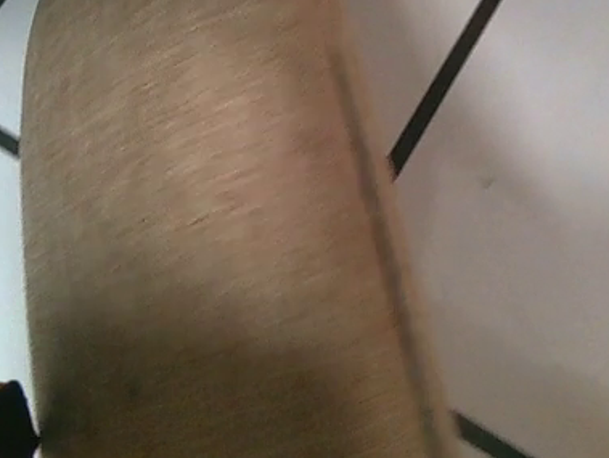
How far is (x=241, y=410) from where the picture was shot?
87 mm

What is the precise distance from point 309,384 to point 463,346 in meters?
0.05

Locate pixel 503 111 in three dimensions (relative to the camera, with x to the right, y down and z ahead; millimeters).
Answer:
(41, -24, 129)

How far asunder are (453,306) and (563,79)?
53mm

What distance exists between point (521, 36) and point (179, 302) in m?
0.09

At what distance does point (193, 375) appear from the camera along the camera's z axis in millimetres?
88

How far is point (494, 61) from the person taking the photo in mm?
131

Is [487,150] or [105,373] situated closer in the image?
[105,373]

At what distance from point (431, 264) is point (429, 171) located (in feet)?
0.06

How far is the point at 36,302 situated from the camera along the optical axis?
105 millimetres

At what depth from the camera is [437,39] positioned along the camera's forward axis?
13.3cm

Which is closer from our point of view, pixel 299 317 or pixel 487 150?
pixel 299 317

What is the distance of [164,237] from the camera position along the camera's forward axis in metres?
0.09

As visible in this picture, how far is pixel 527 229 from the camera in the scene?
0.12m

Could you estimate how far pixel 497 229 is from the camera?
0.12 m

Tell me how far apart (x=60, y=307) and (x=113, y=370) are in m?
0.01

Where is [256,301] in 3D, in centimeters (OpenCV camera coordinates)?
(-0.7, 1.0, 8.8)

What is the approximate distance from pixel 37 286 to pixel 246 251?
1.52 inches

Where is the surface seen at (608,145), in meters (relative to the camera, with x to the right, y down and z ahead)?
(0.062, -0.017, 0.125)

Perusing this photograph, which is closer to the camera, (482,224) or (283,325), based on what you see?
(283,325)

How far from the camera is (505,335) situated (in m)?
0.12
